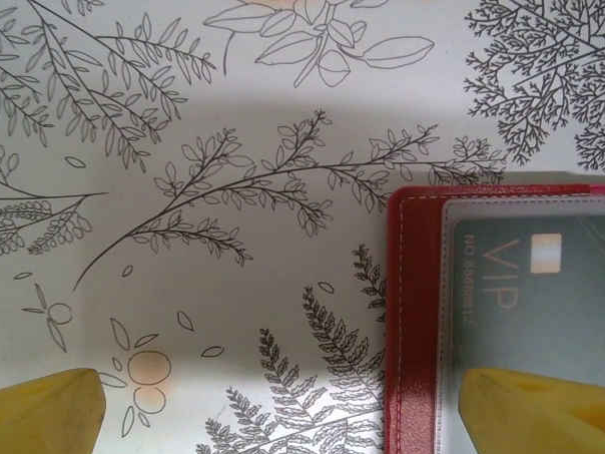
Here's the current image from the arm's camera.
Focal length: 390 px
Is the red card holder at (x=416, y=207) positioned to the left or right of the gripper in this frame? right
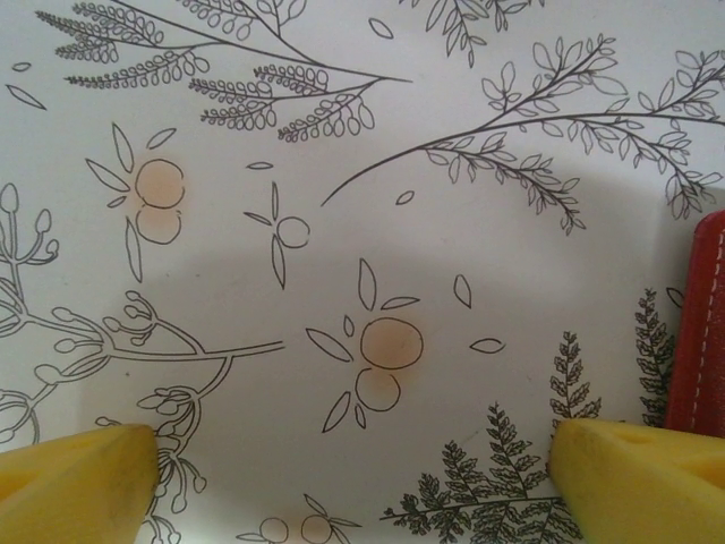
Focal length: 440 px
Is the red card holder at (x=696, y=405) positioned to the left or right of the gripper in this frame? right
